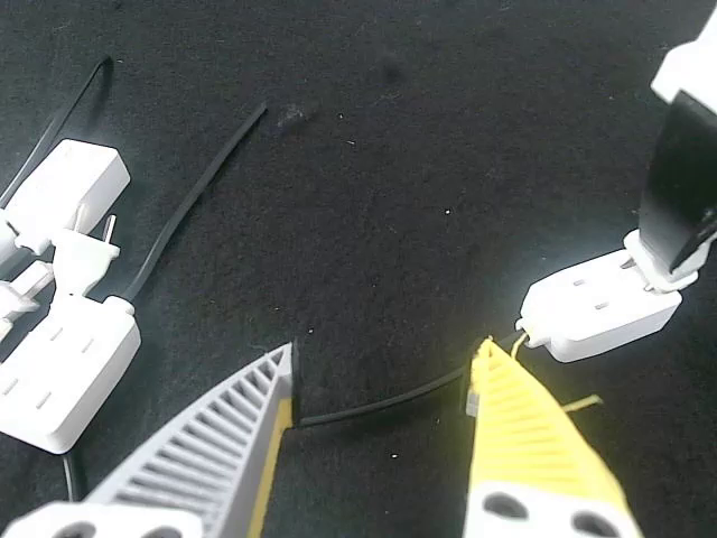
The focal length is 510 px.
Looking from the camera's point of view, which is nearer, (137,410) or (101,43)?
(137,410)

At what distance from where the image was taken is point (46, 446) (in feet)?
0.539

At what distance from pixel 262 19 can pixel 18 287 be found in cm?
21.4

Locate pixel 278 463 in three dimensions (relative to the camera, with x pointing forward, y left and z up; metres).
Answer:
(0.172, 0.023, -0.067)

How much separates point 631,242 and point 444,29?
0.187m

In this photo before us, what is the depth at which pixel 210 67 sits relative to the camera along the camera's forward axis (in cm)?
29.1

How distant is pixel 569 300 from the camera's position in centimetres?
18.2

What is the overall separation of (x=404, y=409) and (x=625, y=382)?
8.0 cm

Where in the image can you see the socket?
[601,304]

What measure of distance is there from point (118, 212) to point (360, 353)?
0.426ft

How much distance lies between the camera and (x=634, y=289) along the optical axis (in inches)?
7.12

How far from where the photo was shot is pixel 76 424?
16.7cm

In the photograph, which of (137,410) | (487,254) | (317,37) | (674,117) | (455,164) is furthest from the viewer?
(317,37)

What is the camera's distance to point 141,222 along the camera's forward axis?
23.0 cm

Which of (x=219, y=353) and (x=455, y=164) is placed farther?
(x=455, y=164)

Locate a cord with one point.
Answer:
(376, 406)

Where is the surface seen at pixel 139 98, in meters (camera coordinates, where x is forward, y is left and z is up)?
(0.278, 0.112, 0.090)

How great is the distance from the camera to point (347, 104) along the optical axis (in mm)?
271

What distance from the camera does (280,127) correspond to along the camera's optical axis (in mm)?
263
